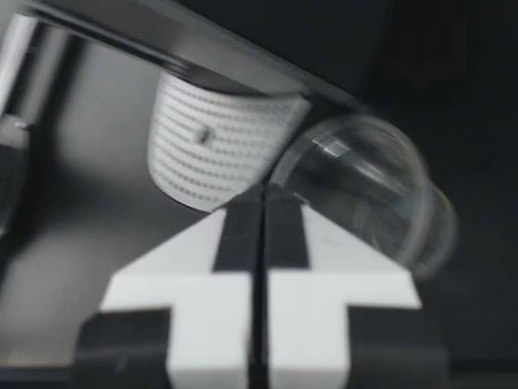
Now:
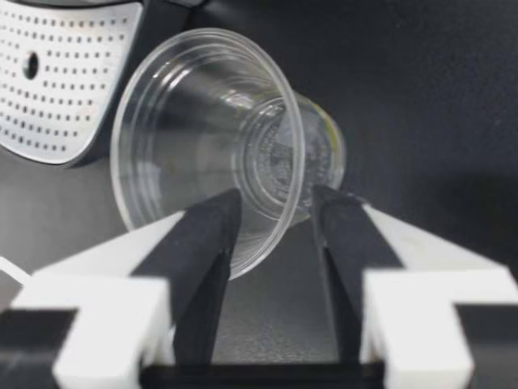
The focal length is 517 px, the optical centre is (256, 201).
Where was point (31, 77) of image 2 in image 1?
[201, 143]
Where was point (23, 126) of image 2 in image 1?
[185, 179]
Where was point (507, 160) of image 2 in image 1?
out of view
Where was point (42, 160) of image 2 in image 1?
[196, 207]
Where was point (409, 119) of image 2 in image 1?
[514, 210]
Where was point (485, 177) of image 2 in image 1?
out of view
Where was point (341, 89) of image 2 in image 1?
[458, 181]
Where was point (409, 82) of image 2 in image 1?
[517, 181]
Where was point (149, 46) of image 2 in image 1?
[301, 130]
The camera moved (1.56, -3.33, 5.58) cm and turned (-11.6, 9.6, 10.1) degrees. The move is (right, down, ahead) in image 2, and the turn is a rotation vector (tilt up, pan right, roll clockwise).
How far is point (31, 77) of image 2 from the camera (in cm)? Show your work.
Match in image 1: (201, 143)
Lens distortion: small
With the camera's turn undone = (201, 143) rotated by (11.6, -9.6, -10.1) degrees = (87, 49)
Shift in x = 87 - 31 = 56 px
Pixels from centre = 87 - 256 = -169 px
Depth = (focal length * move right - pixels from centre * move ahead) / shift = (517 * 1.56 - (-169) * 5.58) / 56 = (806.52 - (-943.02)) / 56 = 1749.54 / 56 = 31.2 cm
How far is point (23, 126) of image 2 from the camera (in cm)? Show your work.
Match in image 1: (185, 179)
Lens distortion: small
With the camera's turn undone = (185, 179) rotated by (11.6, -9.6, -10.1) degrees = (78, 91)
Shift in x = 78 - 23 = 55 px
Pixels from centre = 78 - 256 = -178 px
Depth = (focal length * move right - pixels from centre * move ahead) / shift = (517 * 1.56 - (-178) * 5.58) / 55 = (806.52 - (-993.24)) / 55 = 1799.76 / 55 = 32.7 cm
